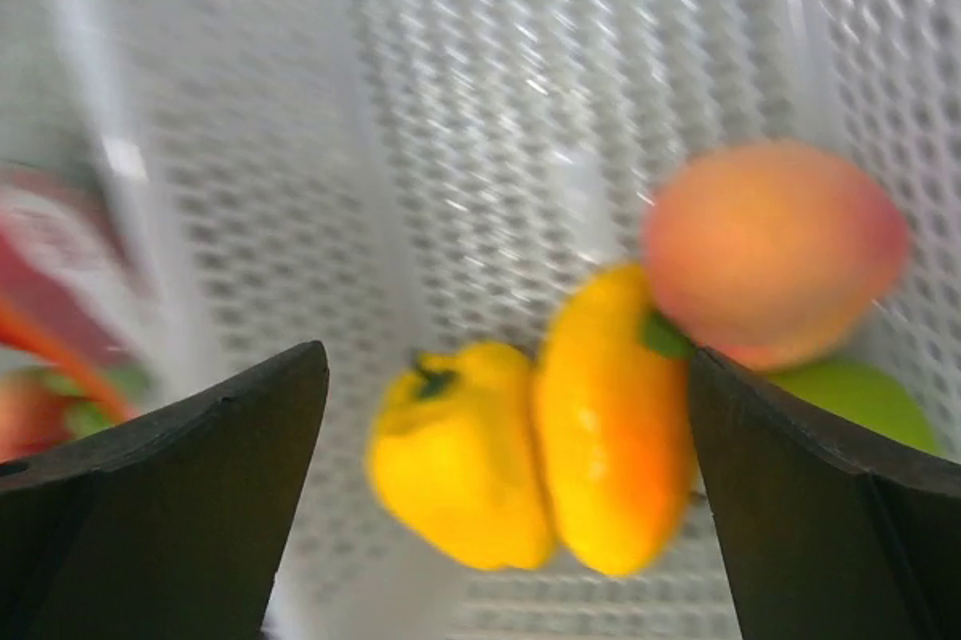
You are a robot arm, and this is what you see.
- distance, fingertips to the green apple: 114 mm
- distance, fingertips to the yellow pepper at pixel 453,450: 92 mm
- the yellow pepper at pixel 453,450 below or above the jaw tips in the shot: below
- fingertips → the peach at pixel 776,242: 86 mm
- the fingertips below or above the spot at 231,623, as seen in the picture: above
